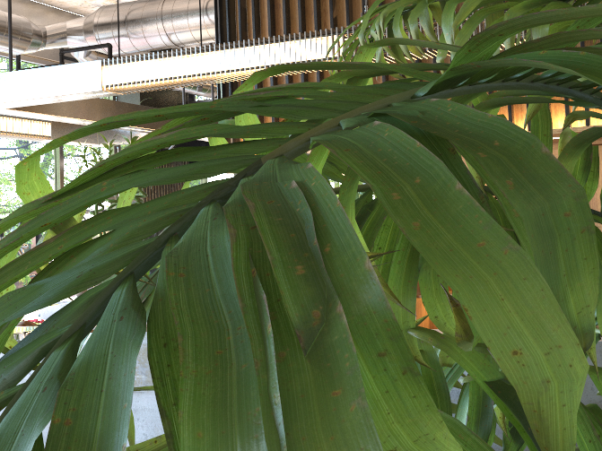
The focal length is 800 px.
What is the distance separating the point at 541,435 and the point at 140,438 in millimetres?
3157

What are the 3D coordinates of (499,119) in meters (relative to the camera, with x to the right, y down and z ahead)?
(0.10, -0.06, 0.41)

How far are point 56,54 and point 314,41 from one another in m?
7.48

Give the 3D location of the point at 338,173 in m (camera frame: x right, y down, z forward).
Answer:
(0.06, -0.08, 1.23)

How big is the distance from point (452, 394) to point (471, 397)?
144 centimetres

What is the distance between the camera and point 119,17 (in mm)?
8381

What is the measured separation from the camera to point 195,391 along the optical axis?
30 centimetres

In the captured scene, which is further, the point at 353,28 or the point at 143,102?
the point at 143,102

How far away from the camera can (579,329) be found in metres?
0.39

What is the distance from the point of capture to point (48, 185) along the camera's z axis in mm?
667

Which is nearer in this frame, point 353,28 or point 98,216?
point 98,216

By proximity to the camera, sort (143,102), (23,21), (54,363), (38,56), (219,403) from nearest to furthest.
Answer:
(219,403)
(54,363)
(23,21)
(38,56)
(143,102)

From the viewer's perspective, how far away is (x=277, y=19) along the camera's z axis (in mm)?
4768

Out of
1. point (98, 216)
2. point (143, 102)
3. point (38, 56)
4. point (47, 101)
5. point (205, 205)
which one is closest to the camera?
point (205, 205)

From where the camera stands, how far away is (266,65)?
3538 millimetres

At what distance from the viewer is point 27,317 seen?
19.1 feet

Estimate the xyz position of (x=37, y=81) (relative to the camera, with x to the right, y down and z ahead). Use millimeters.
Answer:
(-1268, -711, 4105)

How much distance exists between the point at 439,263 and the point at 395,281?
0.71 meters

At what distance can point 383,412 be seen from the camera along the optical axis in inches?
12.5

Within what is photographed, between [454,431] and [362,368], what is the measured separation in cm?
64

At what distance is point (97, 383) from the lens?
35 cm

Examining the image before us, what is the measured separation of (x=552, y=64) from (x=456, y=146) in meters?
0.08
